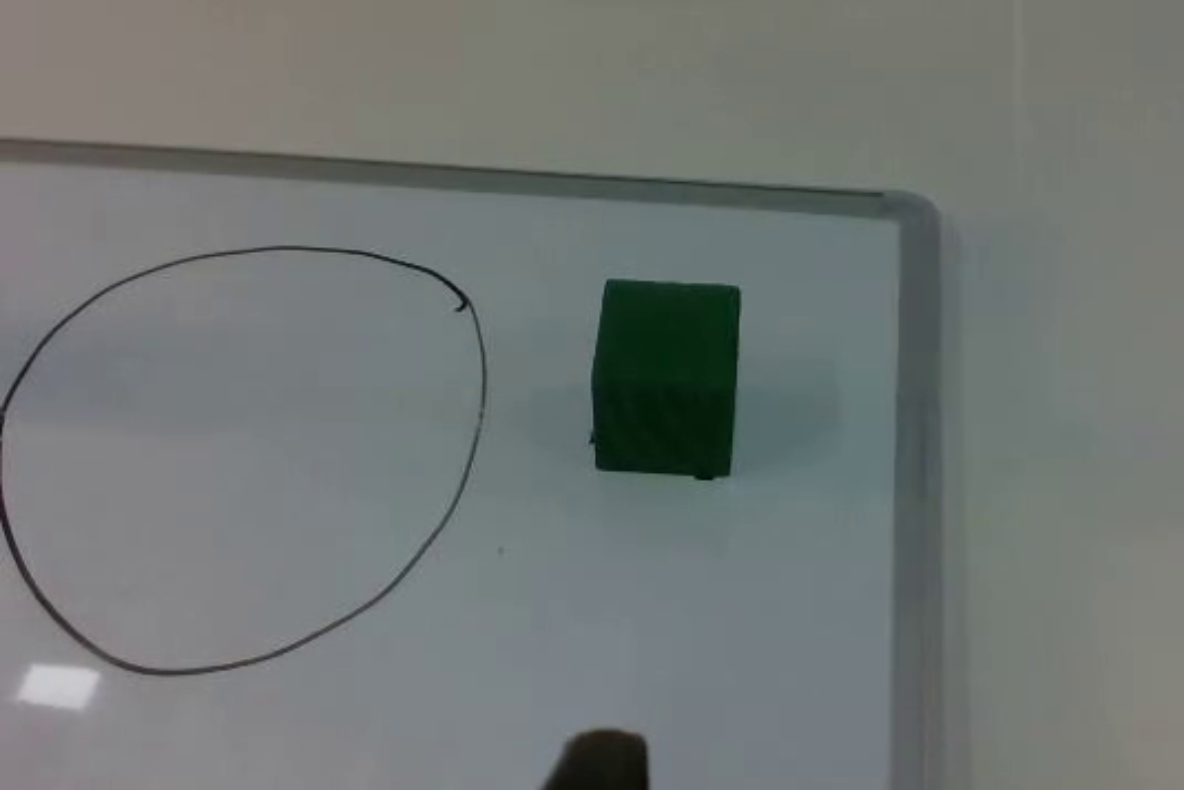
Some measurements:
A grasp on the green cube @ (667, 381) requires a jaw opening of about 5cm.
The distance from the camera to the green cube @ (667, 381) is 45cm.
